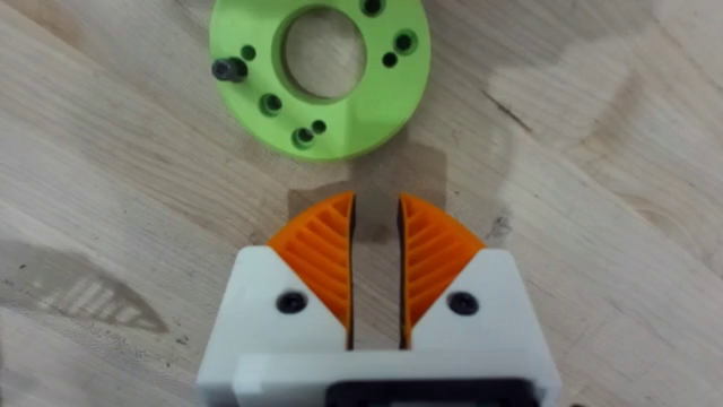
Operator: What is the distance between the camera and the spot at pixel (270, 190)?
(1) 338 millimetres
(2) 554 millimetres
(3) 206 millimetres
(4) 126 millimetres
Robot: 3
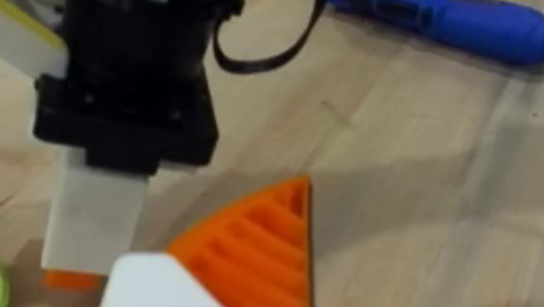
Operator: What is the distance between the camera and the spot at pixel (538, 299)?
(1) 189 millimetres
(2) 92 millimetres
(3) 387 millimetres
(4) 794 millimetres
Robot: 3
